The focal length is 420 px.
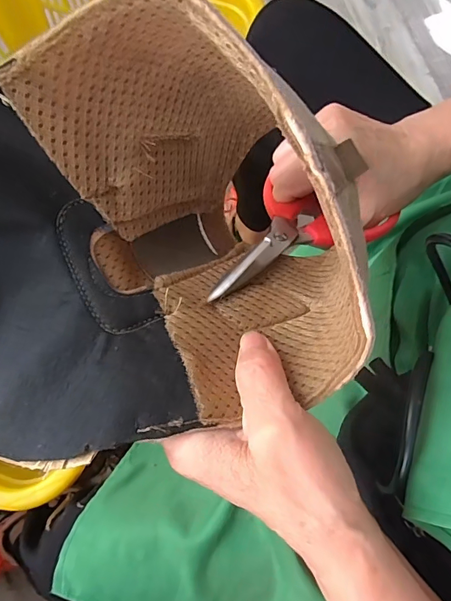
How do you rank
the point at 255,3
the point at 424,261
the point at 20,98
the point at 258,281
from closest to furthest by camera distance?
the point at 20,98 < the point at 258,281 < the point at 424,261 < the point at 255,3

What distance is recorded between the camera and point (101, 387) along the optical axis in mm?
183

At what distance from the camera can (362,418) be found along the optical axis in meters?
0.254

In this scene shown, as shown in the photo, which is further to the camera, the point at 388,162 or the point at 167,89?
the point at 388,162

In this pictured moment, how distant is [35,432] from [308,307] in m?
0.148

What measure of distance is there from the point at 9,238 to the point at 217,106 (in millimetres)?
126

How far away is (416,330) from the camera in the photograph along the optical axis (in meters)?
0.310

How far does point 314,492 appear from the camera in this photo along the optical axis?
159 mm

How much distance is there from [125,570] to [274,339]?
0.892 ft

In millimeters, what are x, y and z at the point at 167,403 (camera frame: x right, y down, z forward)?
(-25, 45, 178)

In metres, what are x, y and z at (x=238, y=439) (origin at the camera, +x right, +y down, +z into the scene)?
(0.006, 0.060, 0.174)

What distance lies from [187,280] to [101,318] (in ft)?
0.165

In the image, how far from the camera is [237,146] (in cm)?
25.2

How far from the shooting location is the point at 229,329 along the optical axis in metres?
0.211

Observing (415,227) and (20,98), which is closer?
(20,98)

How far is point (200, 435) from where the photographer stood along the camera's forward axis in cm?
17.2

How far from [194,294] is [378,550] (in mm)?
145

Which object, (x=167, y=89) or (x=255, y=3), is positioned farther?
(x=255, y=3)

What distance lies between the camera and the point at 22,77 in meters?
0.173

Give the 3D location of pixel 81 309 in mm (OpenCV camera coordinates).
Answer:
(-70, 5, 205)

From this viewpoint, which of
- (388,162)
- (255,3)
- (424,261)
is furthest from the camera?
(255,3)

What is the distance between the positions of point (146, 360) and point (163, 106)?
123 mm

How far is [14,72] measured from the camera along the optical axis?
170 millimetres
